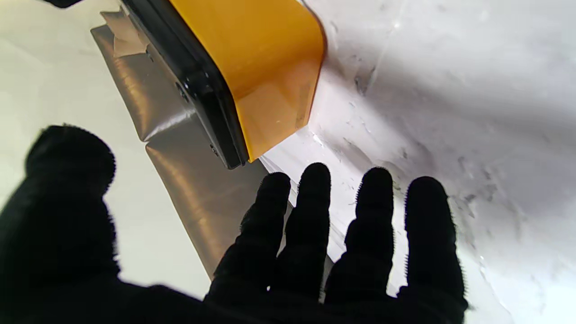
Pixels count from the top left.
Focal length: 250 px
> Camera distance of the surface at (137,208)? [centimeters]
45.4 cm.
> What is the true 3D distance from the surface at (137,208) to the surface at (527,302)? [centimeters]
51.7 cm.
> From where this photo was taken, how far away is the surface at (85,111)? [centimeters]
52.7 cm.
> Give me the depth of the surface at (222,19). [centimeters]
12.3 cm.
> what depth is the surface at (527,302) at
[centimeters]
11.4 cm.
